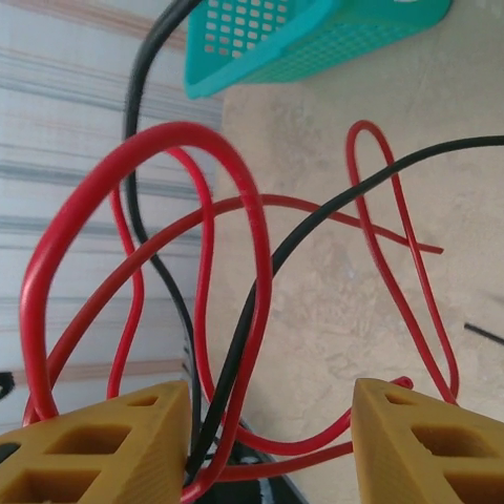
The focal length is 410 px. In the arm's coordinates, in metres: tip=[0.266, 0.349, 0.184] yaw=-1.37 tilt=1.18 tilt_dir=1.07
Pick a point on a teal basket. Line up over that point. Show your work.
Teal basket: pixel (306, 36)
Spot straight below the gripper: (272, 398)
Gap right in the picture ≈ -0.077 m (measured parallel to the ground, though from here the point appears right of the landing spot)
Gap up in the picture ≈ 0.166 m
Picture right, in the arm's axes = (cos(yaw), sin(yaw)) = (cos(-1.37), sin(-1.37)) = (0.199, -0.980)
Picture up, in the arm's axes = (-sin(yaw), cos(yaw)) = (0.980, 0.199)
Move = gap right × picture right + gap up × picture up = -0.077 × (0.199, -0.980) + 0.166 × (0.980, 0.199) = (0.147, 0.108) m
Target = tip + move = (0.266, 0.349) + (0.147, 0.108) = (0.413, 0.457) m
Length of the move = √(0.147² + 0.108²) = 0.182 m
Lined up before the move (within 0.02 m)? 0.182 ≥ 0.02, so no
